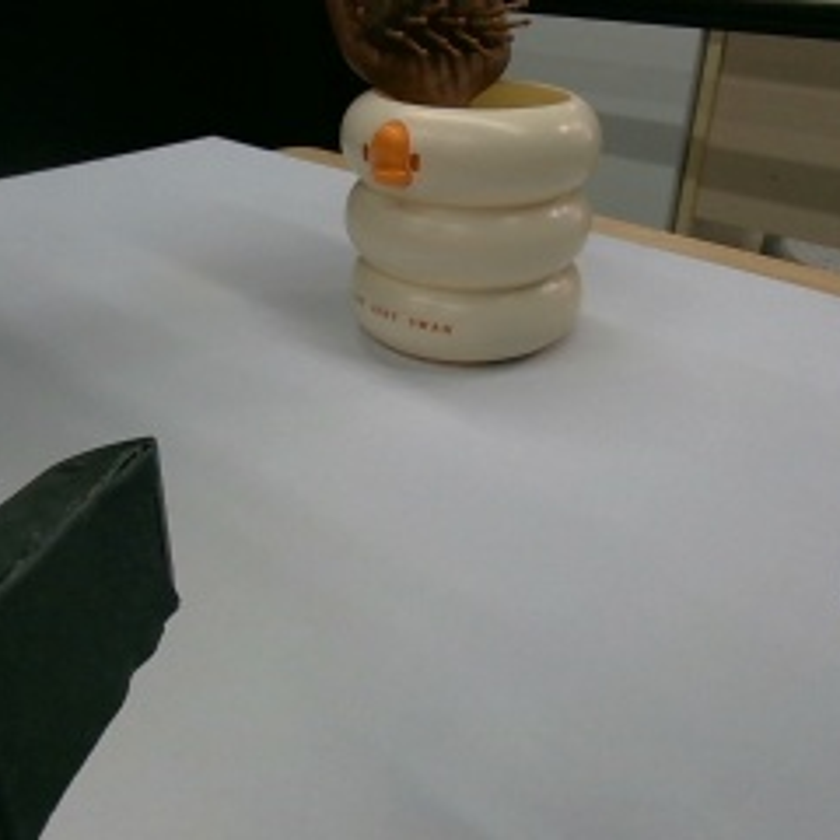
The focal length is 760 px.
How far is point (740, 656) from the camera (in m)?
0.191
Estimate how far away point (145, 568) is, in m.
0.089
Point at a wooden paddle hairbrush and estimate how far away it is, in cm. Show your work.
Location: (425, 47)
Edges: (344, 52), (509, 52)
Size in pixels = 509 - 344 = 165 px
Real size ≈ 6.8 cm
Depth = focal length · real size / size in pixels = 760 · 6.8 / 165 = 31.3 cm
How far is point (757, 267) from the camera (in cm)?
47.9
